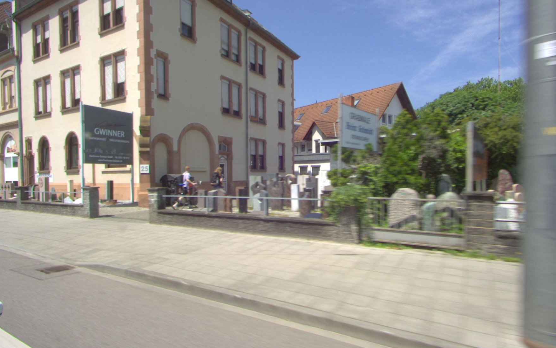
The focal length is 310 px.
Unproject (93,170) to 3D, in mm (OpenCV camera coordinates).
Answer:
(-9715, -178, 16480)

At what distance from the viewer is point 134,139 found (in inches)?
581

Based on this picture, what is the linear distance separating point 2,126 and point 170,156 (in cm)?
1552

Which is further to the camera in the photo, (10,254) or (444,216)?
(10,254)

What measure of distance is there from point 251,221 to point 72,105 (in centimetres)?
1548

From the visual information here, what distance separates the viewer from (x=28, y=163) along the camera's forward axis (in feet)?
66.9

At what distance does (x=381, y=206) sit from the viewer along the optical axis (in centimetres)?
705

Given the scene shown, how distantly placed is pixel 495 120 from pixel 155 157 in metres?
14.8

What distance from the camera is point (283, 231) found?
6989mm

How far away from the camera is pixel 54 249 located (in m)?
6.80

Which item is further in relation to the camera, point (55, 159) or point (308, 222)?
point (55, 159)

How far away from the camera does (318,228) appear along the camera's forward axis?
6.53 meters

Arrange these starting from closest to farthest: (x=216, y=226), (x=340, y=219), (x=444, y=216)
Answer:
1. (x=444, y=216)
2. (x=340, y=219)
3. (x=216, y=226)

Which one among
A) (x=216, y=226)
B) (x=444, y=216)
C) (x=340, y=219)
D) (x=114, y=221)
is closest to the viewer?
(x=444, y=216)

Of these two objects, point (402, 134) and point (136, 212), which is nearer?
point (402, 134)

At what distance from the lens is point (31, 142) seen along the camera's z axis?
66.7 ft

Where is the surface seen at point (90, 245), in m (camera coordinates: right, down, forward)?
(-4.20, 1.54, 6.96)

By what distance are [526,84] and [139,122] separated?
582 inches

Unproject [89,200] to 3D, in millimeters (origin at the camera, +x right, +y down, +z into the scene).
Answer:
(-6750, 924, 11192)

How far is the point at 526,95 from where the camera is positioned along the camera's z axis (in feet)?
8.64

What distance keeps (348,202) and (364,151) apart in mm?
1881

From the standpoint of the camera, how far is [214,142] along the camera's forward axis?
18.4m

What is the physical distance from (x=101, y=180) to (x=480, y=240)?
16806mm
